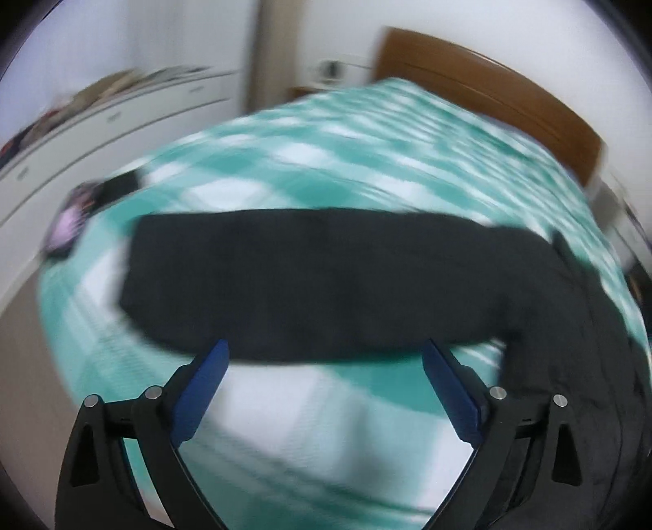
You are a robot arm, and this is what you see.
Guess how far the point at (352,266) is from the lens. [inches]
about 9.0in
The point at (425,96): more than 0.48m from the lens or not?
yep
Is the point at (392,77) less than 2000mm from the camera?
yep
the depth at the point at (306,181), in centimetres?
about 33.6cm
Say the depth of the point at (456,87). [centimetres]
about 119.7cm
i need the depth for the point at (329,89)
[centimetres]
about 161.8cm
